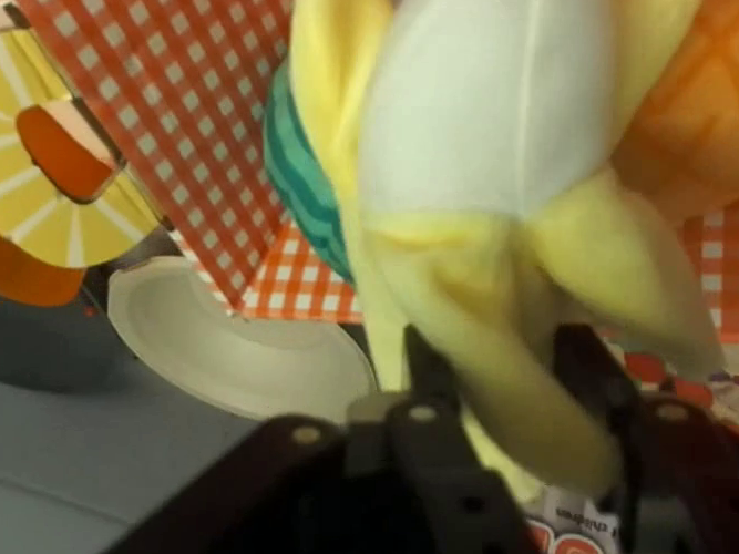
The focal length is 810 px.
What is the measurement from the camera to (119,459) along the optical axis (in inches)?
28.44

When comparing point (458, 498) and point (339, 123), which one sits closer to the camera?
point (458, 498)

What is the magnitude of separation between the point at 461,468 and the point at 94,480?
672mm

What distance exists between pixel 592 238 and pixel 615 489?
1.77 inches

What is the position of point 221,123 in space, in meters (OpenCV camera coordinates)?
(-0.047, -0.049, 0.258)

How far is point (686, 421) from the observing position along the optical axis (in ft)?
0.416

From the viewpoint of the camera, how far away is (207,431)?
0.741 metres

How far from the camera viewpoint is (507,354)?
143 mm

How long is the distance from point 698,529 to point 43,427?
2.347 feet

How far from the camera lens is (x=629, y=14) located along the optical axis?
0.161m

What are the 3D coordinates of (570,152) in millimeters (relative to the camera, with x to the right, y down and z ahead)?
(37, -23, 150)

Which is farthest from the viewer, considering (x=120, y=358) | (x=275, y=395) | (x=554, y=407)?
(x=120, y=358)

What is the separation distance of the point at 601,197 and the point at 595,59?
2.5 centimetres

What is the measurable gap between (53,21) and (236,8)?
0.219ft

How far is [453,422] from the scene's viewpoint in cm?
12.6

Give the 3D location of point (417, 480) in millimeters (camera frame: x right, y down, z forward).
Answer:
(6, 26, 103)

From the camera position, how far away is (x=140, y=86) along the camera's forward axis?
0.229 meters

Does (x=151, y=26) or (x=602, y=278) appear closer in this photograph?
(x=602, y=278)

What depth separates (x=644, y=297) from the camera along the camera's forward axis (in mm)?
155

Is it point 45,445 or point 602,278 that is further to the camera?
point 45,445

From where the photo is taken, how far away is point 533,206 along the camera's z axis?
0.152 m

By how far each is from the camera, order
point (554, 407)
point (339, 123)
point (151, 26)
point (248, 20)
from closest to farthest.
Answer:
1. point (554, 407)
2. point (339, 123)
3. point (151, 26)
4. point (248, 20)
